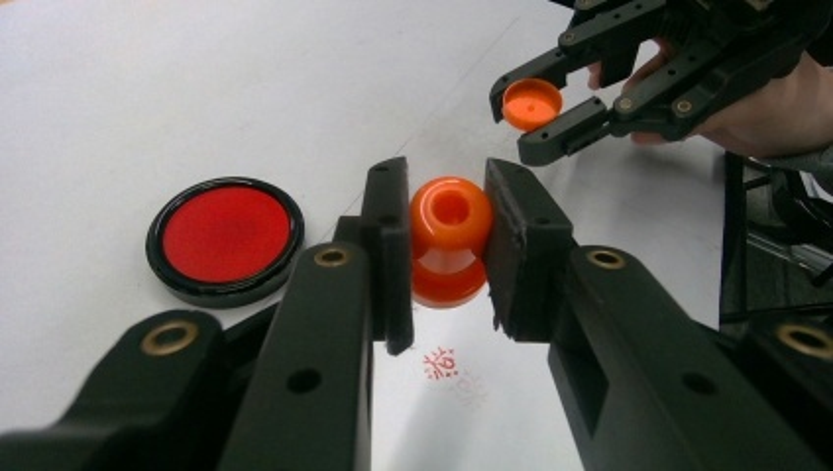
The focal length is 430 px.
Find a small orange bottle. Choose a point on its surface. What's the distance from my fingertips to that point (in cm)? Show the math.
Where the fingertips would meet: pixel (435, 217), depth ≈ 10.8 cm
Small orange bottle: pixel (448, 203), depth ≈ 10.1 cm
Ahead = object depth − fingertip depth = 10.1 − 10.8 = -0.7 cm
Right of the fingertips ≈ 0.3 cm
Down from the fingertips ≈ -0.3 cm
Straight-line distance = √(ahead² + right² + down²) = √((-0.7)² + 0.3² + (-0.3)²) = 0.8 cm
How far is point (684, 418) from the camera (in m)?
0.04
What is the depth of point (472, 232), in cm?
9.7
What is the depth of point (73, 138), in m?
0.23
